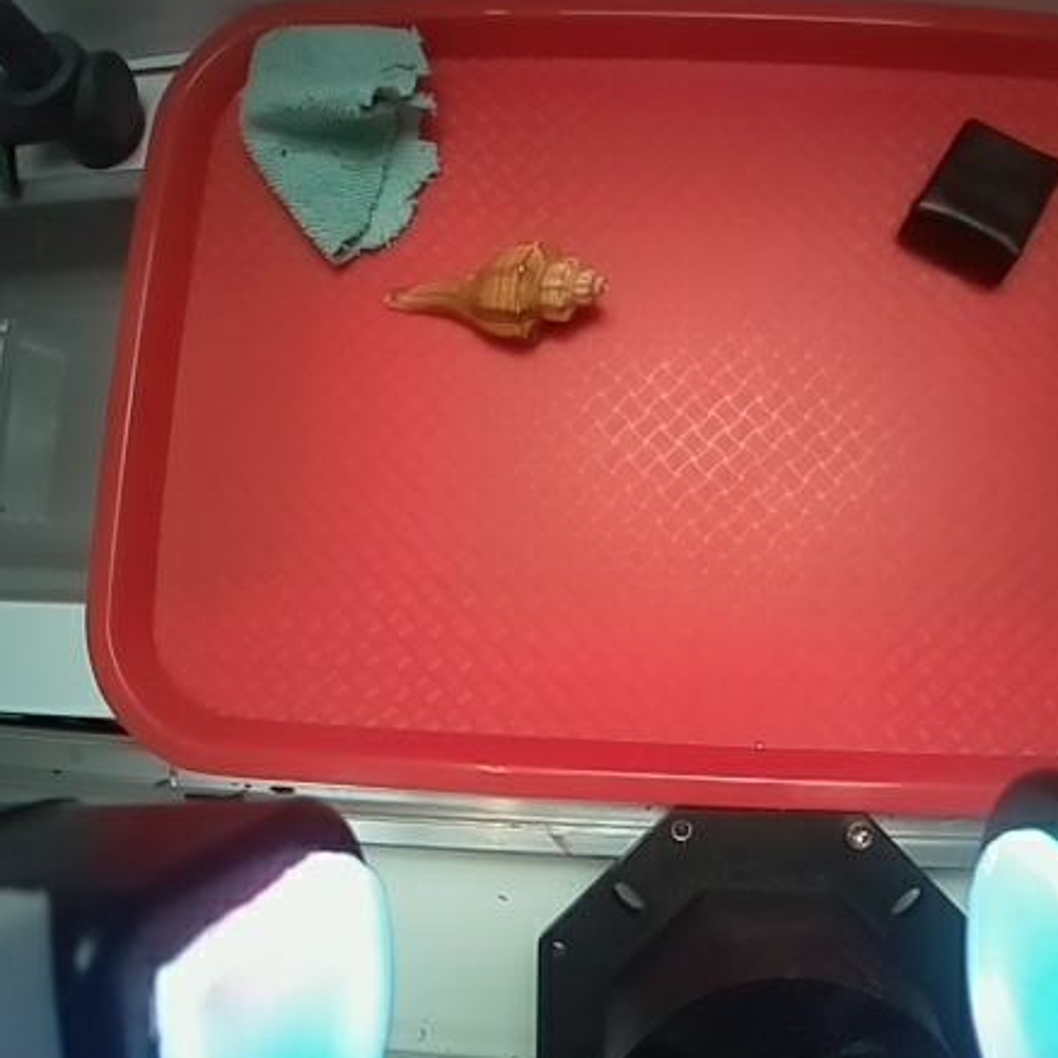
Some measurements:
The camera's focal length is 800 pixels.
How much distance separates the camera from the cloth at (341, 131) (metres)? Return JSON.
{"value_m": 0.302}
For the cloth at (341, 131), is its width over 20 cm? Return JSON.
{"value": false}
